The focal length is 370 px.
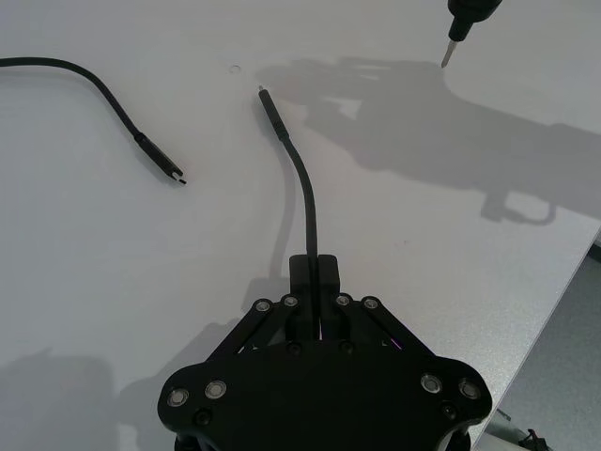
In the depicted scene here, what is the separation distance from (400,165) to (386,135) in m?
0.027

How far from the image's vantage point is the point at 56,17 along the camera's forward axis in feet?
0.914

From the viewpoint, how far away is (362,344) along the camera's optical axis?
112 millimetres

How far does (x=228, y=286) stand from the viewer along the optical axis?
0.210 meters

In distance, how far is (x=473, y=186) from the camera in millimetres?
242

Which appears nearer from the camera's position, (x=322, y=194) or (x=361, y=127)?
(x=322, y=194)

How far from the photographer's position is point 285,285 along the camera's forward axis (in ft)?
0.687

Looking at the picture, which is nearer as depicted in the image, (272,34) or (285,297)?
(285,297)

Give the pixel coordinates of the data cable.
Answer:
(312, 202)

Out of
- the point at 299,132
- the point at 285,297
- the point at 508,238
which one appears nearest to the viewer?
the point at 285,297

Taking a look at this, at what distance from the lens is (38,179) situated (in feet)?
0.754

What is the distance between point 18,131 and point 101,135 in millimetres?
53

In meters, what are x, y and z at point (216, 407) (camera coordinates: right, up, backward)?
(-0.022, -0.047, -0.095)

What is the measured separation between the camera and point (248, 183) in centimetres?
24.1

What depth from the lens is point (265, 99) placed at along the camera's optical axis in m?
0.250

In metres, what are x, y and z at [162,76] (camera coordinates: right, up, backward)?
(-0.099, 0.109, -0.267)

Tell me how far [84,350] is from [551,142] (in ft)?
1.075

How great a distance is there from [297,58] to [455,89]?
126 mm
